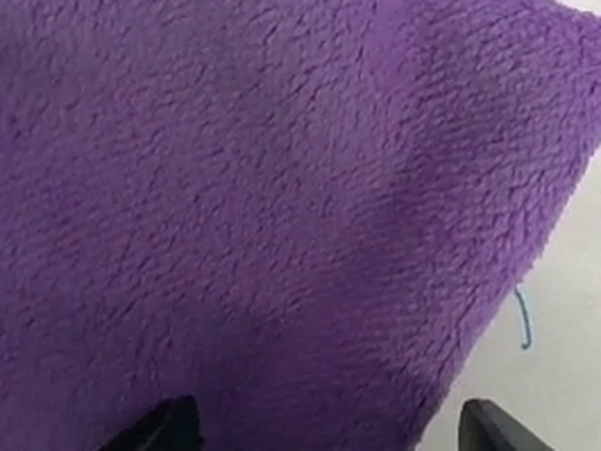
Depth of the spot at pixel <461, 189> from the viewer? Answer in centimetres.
approximately 13.6 cm

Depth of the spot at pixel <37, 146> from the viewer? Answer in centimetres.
approximately 12.6 cm

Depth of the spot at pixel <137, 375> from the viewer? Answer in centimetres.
approximately 14.3 cm

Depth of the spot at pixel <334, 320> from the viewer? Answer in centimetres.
approximately 14.4 cm

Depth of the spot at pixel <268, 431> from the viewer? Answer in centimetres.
approximately 14.8 cm

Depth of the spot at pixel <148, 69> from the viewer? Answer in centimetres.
approximately 12.6 cm

